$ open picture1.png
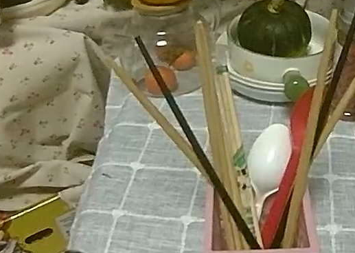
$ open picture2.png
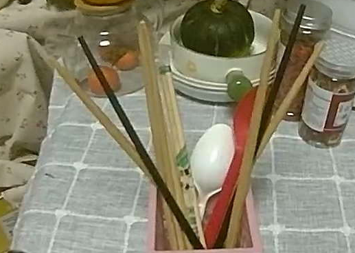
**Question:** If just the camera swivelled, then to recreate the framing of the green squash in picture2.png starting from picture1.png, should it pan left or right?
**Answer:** right

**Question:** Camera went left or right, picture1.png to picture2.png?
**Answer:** right

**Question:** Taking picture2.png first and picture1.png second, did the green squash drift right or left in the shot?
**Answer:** right

